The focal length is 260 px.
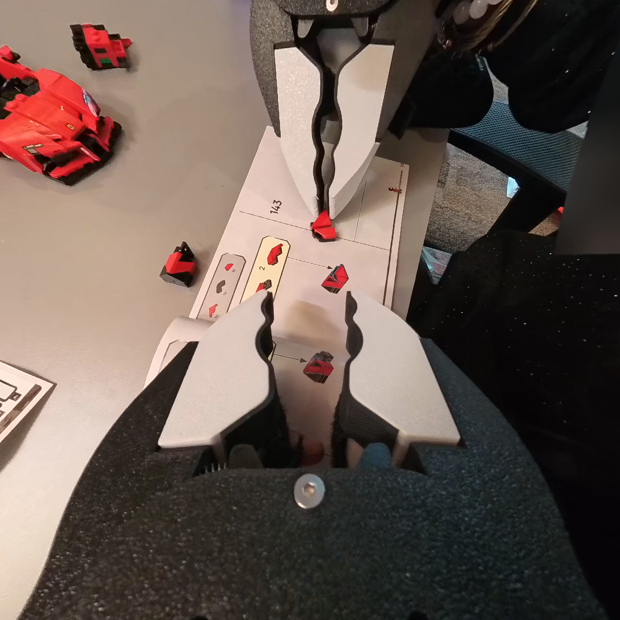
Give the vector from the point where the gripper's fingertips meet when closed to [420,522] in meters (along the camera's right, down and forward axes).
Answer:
(0.020, 0.046, -0.099)

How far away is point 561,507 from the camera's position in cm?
13.8

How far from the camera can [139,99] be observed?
216 millimetres

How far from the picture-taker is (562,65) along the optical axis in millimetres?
194

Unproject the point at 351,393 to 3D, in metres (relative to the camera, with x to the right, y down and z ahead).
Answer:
(0.012, 0.023, 0.073)

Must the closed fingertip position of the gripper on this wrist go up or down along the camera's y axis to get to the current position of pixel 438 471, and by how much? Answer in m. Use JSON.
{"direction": "down", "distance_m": 0.043}

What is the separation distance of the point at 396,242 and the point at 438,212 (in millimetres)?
1105

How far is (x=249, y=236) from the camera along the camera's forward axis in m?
0.187

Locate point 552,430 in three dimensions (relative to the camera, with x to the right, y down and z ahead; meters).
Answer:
(0.141, 0.070, 0.151)

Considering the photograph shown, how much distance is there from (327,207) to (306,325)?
8.5cm

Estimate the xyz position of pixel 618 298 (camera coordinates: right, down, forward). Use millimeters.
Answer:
(188, -7, 159)

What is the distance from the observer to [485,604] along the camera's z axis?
0.037 metres

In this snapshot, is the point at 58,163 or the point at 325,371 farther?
the point at 58,163

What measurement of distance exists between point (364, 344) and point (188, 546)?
67 millimetres

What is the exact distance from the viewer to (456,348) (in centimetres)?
20.5

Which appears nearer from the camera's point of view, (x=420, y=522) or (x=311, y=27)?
(x=420, y=522)

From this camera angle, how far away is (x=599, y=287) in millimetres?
170

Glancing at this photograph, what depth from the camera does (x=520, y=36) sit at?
0.609ft

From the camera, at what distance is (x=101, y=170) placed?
7.50 inches

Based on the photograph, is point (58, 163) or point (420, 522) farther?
point (58, 163)

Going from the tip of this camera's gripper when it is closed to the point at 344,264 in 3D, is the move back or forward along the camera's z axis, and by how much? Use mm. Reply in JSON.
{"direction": "forward", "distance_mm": 43}

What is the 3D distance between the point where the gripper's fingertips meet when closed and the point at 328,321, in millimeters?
34

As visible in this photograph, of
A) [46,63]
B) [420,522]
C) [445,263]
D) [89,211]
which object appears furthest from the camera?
[445,263]

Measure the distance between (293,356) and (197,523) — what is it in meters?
0.097

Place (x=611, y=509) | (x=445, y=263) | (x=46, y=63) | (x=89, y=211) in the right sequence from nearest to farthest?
(x=611, y=509), (x=89, y=211), (x=46, y=63), (x=445, y=263)

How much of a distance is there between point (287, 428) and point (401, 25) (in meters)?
0.200

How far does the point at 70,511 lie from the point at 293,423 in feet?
0.285
